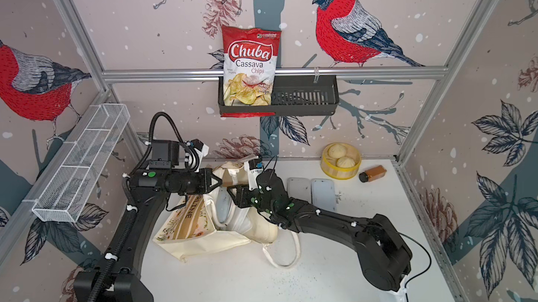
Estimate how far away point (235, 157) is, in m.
1.26
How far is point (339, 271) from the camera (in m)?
0.90
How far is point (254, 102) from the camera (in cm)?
89.0
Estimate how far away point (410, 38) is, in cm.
88.9
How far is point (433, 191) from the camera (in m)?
1.05
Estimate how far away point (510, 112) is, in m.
0.71
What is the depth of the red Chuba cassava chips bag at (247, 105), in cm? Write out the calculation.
Actual size ≈ 15.7 cm
Opposite edges: (224, 105), (270, 105)
Size in pixels = 270 − 224 = 46 px
Focal length ≈ 270 px
Depth = focal length × actual size / size in pixels = 270 × 15.7 / 46 = 92.2 cm
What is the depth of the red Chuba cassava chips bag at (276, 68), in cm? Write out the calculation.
Actual size ≈ 22.9 cm
Opposite edges: (270, 105), (281, 31)
Size in pixels = √((281 − 270)² + (105 − 31)²) = 75 px
Depth = focal length × actual size / size in pixels = 270 × 22.9 / 75 = 82.4 cm
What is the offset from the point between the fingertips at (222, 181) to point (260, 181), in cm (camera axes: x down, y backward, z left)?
0.1, 8.1, -11.1
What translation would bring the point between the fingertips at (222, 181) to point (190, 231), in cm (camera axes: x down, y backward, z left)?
14.8, -0.5, 9.7
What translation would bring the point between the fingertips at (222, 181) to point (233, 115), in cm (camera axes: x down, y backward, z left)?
-23.0, -14.7, -1.7
